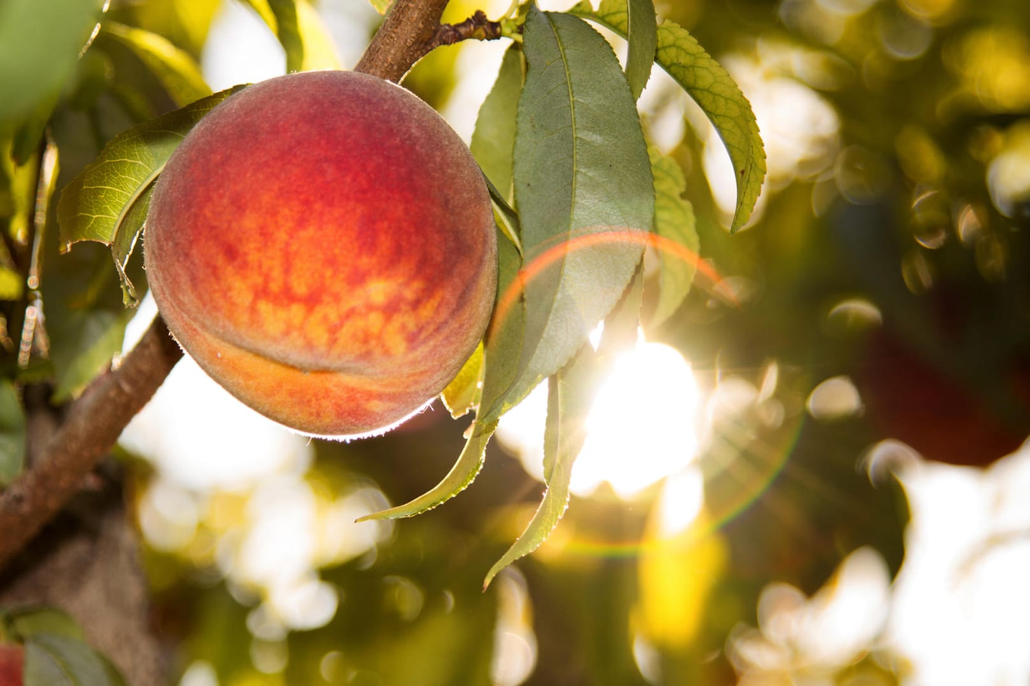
Of the two, the ripe peach on branch near (323, 250) and the small twig near (468, 30), the one nearest the camera is the ripe peach on branch.
From the image, the width of the small twig near (468, 30) is estimated at 0.4 cm.
The true width of the green leaf near (574, 192) is 2.6 cm.
A grasp on the ripe peach on branch near (323, 250) requires a jaw opening of about 7.0 cm.
